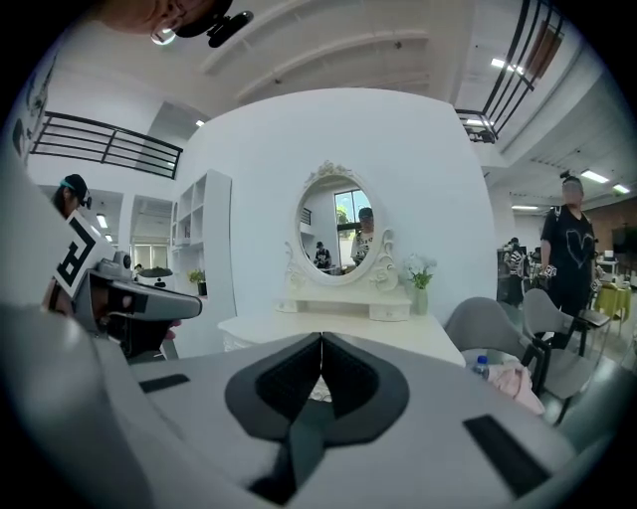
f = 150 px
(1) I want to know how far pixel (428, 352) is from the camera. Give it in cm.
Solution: It's about 33.5 cm away.
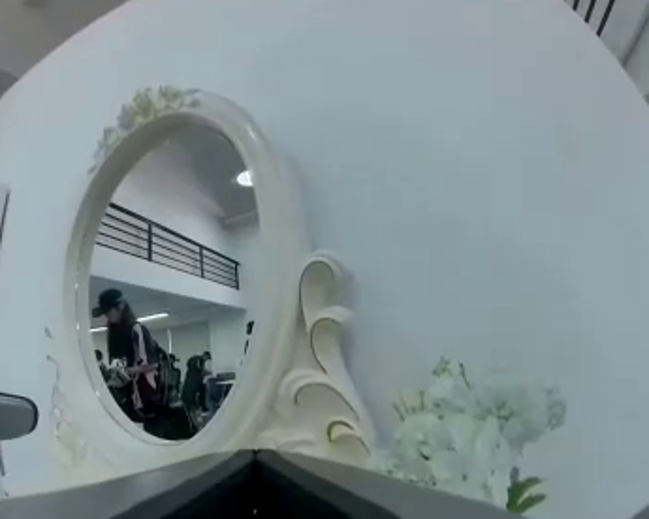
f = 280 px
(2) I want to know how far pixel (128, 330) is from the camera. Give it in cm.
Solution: It's about 41.1 cm away.
